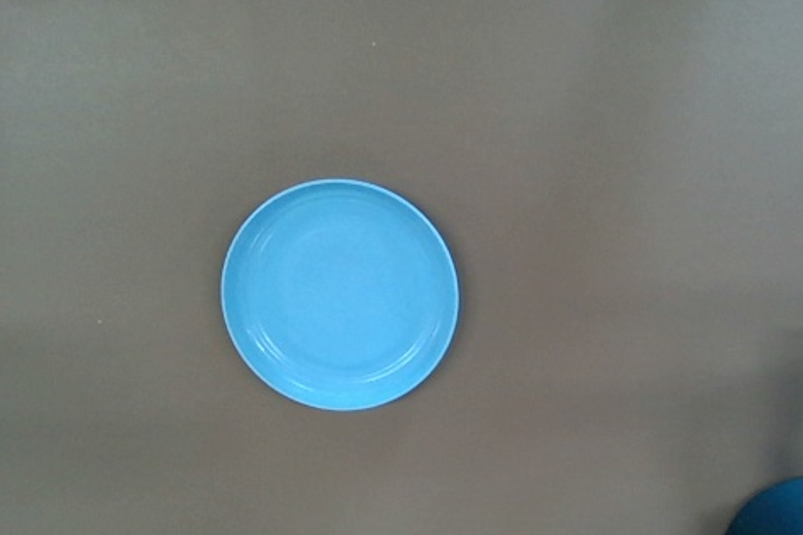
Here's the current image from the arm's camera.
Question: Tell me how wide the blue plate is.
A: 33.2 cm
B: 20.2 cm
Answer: B

